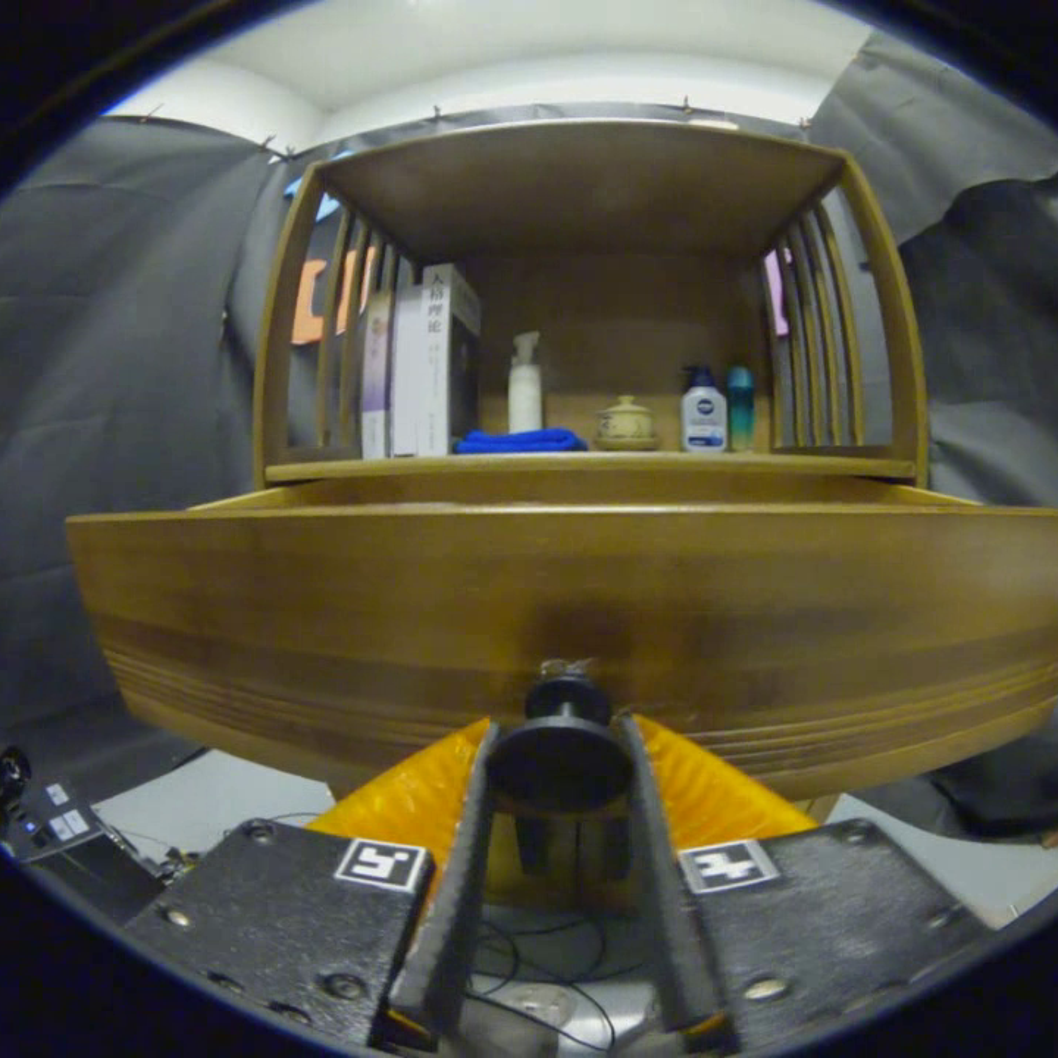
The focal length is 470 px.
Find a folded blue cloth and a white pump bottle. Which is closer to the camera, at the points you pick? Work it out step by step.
Folded blue cloth: at (520, 441), depth ≈ 51.0 cm
White pump bottle: at (526, 382), depth ≈ 59.0 cm
Compare the depths: 51.0 < 59.0
Closer to the camera: folded blue cloth
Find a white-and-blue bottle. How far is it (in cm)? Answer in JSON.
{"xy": [704, 412], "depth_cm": 59.6}
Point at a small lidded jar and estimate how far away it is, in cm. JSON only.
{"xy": [625, 423], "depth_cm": 56.6}
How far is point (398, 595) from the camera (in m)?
0.14
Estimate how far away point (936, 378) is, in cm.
72.7
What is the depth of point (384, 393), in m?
0.48
